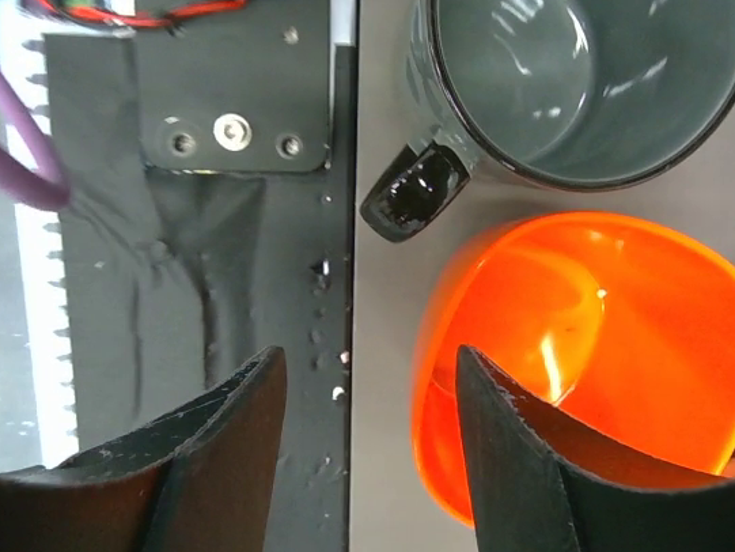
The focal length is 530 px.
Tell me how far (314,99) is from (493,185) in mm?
82

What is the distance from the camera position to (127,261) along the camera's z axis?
0.699 feet

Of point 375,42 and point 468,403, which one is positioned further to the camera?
point 375,42

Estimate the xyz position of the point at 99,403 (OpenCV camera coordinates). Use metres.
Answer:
(-0.111, 0.053, 0.222)

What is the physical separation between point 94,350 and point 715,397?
9.27 inches

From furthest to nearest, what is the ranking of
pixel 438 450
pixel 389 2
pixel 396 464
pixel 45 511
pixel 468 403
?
pixel 396 464 > pixel 389 2 > pixel 438 450 > pixel 468 403 > pixel 45 511

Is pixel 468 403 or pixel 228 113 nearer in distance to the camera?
pixel 468 403

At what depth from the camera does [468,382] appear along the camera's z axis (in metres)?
0.128

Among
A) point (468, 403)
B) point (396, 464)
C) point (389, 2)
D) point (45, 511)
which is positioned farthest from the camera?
point (396, 464)

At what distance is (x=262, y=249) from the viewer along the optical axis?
0.220m

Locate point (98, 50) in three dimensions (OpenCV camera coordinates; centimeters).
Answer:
(-9.9, -8.2, 19.8)

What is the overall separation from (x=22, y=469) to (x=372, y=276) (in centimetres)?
16.9

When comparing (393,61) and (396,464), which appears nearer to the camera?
(393,61)

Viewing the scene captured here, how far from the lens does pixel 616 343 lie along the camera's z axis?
0.751 ft

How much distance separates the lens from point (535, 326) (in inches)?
9.30

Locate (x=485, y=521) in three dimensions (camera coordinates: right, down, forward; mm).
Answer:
(24, 51, 108)

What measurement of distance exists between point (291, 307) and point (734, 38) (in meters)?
0.175

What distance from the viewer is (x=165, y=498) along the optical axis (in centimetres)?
6.4

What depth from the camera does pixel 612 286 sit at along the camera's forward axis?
0.747 feet

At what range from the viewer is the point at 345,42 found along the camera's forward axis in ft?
0.687

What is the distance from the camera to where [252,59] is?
0.656 feet

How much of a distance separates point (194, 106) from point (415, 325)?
12.5 cm

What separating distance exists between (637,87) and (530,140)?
0.149 ft
